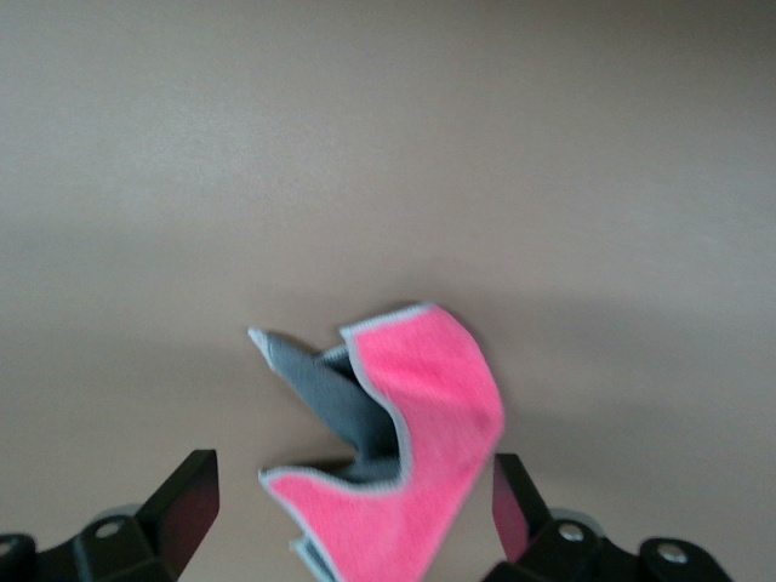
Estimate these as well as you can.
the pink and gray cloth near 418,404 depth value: 27 cm
